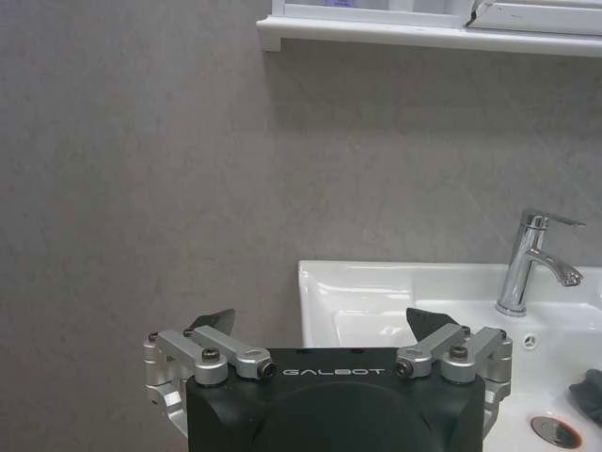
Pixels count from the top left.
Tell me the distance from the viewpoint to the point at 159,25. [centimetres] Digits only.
58.3
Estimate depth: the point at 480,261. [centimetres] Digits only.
71.5
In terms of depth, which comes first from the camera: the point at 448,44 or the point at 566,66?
point at 448,44
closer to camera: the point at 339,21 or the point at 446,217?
point at 339,21
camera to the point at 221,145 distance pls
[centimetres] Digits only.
63.6
